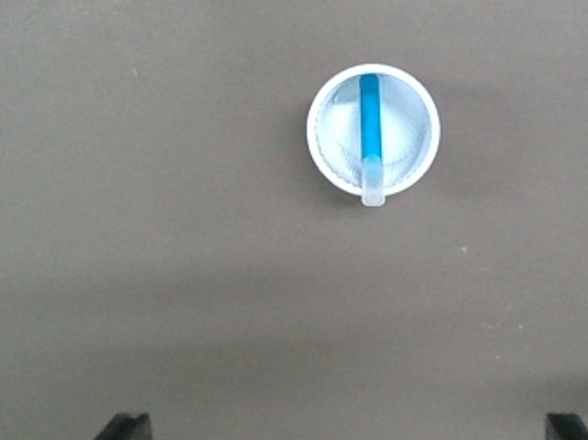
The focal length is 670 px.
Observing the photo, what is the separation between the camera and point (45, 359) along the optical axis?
640 millimetres

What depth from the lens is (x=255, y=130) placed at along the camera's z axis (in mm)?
566

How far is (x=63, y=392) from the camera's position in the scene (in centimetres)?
64.6

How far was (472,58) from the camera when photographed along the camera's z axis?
52.7cm

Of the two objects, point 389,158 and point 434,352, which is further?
point 434,352

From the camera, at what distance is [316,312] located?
23.41 inches

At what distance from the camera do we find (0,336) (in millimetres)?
642

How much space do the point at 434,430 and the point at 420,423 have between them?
0.014 m

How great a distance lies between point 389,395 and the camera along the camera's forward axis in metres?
0.603

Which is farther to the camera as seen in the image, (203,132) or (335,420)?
(335,420)

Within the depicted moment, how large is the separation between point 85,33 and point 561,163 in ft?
1.331

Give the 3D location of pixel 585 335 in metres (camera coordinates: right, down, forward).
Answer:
(0.256, 0.102, 0.564)

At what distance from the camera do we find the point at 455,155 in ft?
1.791

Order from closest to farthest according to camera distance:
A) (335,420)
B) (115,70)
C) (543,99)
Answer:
(543,99), (115,70), (335,420)

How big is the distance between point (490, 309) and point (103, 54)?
1.279ft

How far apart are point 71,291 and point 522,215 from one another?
0.399m

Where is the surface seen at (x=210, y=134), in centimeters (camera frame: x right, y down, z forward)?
(-6.8, -7.2, 57.2)
